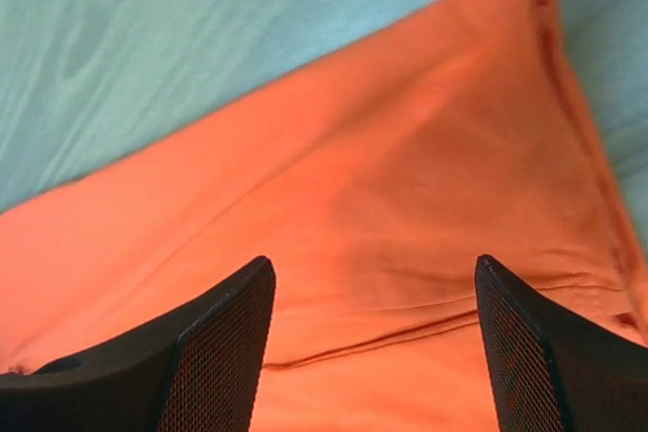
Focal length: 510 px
Input: Is the tool tip left of the orange cloth @ <436, 144>? Return a boolean.
Output: true
Input: Does the TCP fall short of the orange cloth @ <436, 144> after 7 centimeters along its heading? Return a boolean.
Output: false
